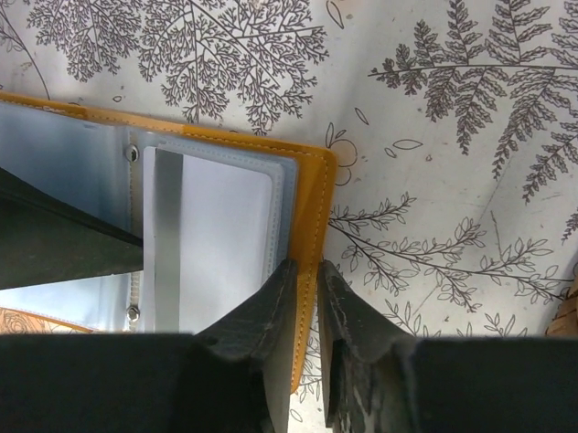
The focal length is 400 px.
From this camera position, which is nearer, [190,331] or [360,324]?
[360,324]

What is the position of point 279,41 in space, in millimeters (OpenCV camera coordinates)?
(-3, -59, 134)

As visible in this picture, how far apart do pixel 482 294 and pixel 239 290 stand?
90mm

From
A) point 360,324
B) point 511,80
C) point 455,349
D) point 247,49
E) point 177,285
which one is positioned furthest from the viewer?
point 177,285

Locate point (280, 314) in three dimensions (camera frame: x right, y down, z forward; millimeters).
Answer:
(-2, 23, 93)

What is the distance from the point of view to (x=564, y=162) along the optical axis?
0.118m

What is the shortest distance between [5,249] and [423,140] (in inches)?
6.02

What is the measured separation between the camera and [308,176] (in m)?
0.141

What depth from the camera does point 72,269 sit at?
0.159 metres

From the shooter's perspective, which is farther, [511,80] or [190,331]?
[190,331]

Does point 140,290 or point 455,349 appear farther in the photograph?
point 140,290

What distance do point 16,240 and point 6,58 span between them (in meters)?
0.079

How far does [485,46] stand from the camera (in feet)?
0.382

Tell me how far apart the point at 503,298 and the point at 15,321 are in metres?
0.231

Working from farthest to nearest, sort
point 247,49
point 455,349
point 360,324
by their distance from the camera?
point 247,49 > point 360,324 > point 455,349

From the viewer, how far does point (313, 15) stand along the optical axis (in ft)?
0.422

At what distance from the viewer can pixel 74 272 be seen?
0.526 feet

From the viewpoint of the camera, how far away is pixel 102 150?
0.158 metres

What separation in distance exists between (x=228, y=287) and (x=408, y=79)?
9.9 cm

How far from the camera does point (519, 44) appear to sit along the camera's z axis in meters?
0.114

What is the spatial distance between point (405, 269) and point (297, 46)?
0.087 meters

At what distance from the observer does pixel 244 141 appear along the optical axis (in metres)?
0.146

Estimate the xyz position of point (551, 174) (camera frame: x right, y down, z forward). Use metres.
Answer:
(0.083, -0.013, 0.120)
